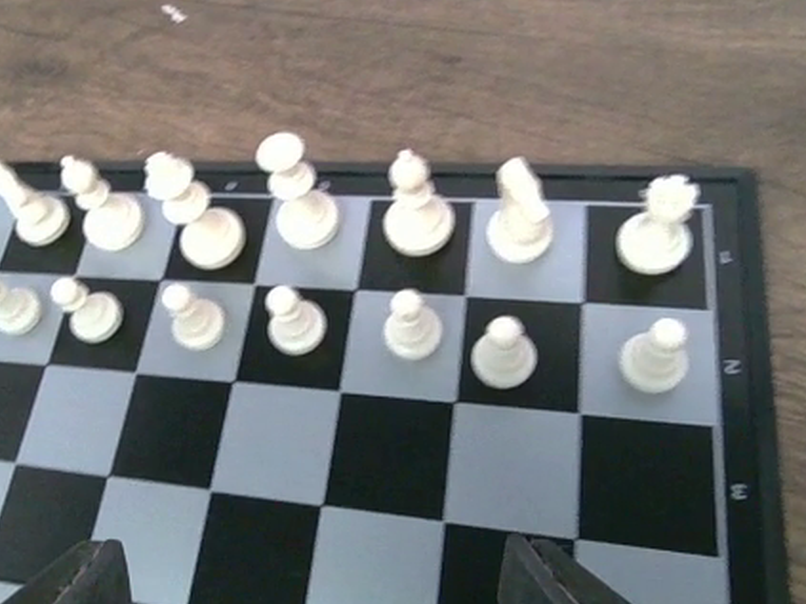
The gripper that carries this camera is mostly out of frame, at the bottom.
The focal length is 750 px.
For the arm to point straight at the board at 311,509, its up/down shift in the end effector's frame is 5.7 cm down.
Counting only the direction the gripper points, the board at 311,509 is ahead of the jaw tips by 8.4 cm.
